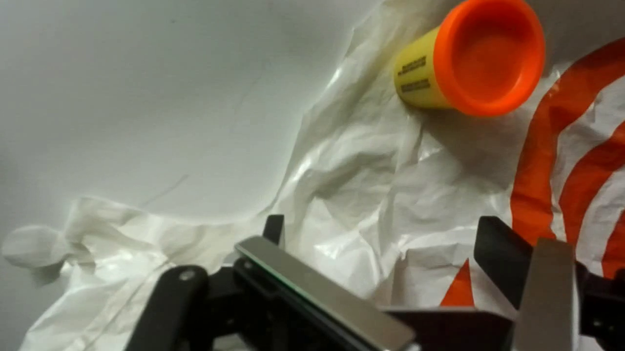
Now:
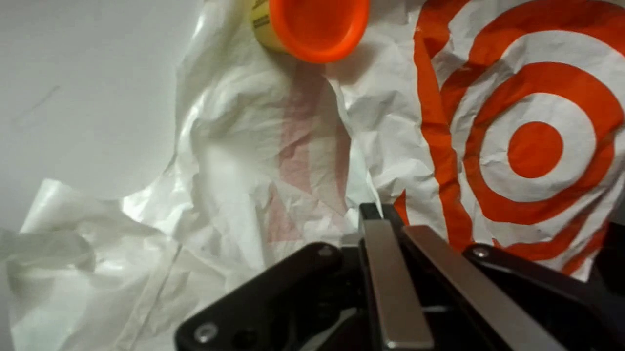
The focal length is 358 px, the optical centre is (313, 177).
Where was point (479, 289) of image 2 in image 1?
on the gripper
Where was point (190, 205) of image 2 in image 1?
hidden
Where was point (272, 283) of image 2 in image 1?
on the gripper
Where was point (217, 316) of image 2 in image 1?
on the gripper
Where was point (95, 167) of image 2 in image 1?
[203, 260]
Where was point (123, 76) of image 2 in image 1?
[248, 172]
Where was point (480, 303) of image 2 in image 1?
on the gripper
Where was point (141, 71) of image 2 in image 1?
[265, 168]
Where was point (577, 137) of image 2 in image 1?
out of view
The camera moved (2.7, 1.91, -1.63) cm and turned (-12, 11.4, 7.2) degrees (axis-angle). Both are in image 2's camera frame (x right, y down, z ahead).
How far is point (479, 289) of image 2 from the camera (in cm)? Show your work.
In image 1: it moves with the camera, so can't triangulate
Depth by eye ≈ 9.2 cm
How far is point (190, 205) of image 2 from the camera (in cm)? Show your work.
In image 1: hidden, so can't triangulate
Depth by eye ≈ 19.8 cm
